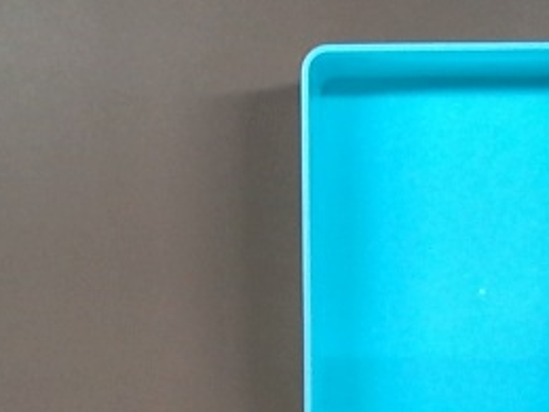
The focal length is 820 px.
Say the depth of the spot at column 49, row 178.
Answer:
22.4 inches.
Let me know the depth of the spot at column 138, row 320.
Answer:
22.6 inches.
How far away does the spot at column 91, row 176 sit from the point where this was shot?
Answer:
22.3 inches.
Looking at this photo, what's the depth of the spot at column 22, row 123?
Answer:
22.3 inches.
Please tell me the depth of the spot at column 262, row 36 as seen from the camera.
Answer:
21.8 inches.
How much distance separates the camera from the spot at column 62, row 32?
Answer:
22.1 inches.
